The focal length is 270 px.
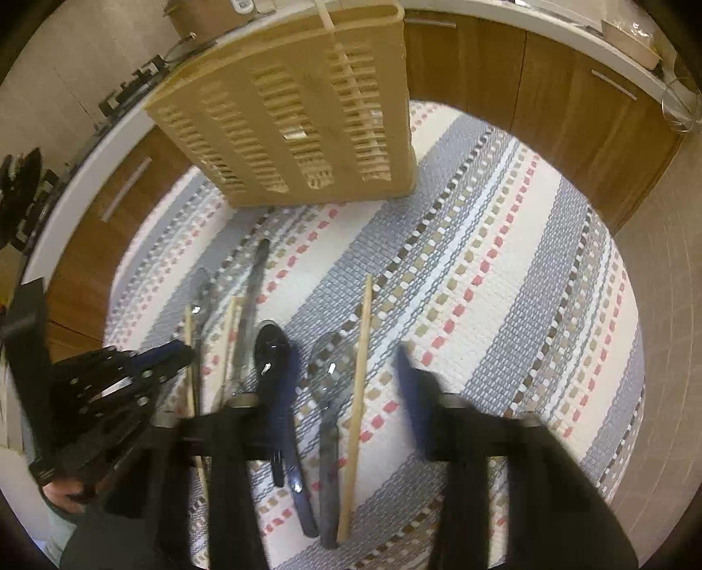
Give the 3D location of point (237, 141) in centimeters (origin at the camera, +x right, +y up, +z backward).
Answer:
(-8.1, 10.3, -16.3)

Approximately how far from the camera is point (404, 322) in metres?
0.18

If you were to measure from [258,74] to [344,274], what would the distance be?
0.489 feet

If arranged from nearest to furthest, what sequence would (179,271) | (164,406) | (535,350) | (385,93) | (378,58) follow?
1. (378,58)
2. (385,93)
3. (535,350)
4. (164,406)
5. (179,271)

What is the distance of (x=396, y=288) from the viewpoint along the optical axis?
0.616 ft

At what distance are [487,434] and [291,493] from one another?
0.16m

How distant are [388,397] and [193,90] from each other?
0.23m

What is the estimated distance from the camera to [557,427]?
0.13 metres

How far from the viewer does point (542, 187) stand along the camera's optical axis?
0.19 metres

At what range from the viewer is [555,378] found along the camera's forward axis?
0.14 m

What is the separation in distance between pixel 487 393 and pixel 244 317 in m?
0.19

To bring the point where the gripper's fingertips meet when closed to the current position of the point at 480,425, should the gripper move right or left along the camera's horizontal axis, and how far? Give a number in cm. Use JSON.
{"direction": "right", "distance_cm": 4.0}

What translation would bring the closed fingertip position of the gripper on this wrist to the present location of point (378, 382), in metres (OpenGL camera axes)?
(0.017, -0.027, -0.039)

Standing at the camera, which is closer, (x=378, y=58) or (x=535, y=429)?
(x=535, y=429)

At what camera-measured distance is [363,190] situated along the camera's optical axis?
8.26 inches

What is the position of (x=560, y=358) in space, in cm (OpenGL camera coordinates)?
(14.9, -5.2, -14.3)

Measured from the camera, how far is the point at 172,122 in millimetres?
140

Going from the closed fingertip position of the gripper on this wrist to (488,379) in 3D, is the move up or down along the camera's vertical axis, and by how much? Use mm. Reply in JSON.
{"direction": "down", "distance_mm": 25}

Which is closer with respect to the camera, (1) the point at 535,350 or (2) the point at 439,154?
(1) the point at 535,350

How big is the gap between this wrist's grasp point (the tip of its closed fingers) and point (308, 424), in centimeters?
7.5

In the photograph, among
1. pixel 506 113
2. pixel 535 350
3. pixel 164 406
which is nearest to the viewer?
pixel 535 350

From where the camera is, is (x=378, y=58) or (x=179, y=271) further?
(x=179, y=271)

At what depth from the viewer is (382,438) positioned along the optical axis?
0.15m

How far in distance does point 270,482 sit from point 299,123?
0.819 feet

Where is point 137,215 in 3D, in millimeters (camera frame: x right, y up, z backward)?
(-409, 134, -389)

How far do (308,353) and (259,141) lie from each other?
15.4cm

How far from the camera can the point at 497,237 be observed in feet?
0.60
